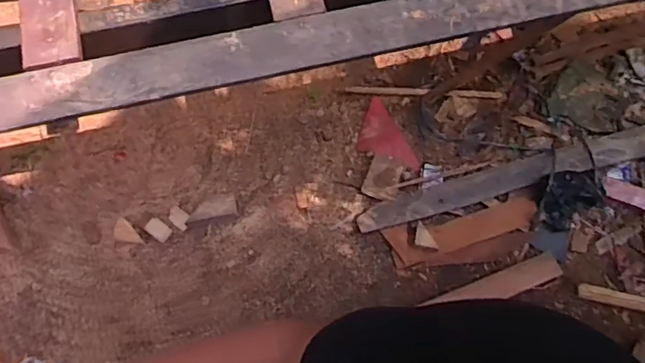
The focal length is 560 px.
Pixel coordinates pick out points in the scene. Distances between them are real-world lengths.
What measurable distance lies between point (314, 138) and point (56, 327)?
911 millimetres

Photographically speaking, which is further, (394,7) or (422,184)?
(422,184)

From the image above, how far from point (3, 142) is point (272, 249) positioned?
3.004 ft

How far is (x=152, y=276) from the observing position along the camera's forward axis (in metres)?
1.59

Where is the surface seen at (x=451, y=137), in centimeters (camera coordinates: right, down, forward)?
(40.9, -14.0, 179.3)

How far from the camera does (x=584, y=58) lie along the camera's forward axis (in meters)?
1.86

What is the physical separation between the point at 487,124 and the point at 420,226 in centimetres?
43.2

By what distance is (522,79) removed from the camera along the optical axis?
6.101 ft

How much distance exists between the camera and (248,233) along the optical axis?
1.63 meters

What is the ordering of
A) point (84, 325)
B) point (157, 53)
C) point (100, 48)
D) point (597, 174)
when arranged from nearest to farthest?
point (157, 53)
point (100, 48)
point (84, 325)
point (597, 174)

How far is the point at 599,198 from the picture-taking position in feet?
5.53

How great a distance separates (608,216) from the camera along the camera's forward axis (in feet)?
5.61

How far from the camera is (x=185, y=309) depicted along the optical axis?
5.104ft

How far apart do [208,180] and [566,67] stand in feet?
3.93

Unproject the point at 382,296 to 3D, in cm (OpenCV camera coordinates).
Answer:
(17.0, 32.8, 160.6)

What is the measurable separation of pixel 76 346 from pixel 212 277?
399mm

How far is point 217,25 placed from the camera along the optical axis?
3.490 feet

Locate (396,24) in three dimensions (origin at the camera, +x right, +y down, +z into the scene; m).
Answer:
(0.131, -0.278, 0.993)

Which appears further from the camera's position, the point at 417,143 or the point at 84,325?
the point at 417,143

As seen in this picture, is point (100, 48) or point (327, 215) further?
point (327, 215)

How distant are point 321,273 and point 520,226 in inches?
23.89

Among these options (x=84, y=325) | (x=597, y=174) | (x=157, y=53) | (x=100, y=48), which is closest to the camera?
(x=157, y=53)

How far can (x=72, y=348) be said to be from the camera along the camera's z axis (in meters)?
1.52
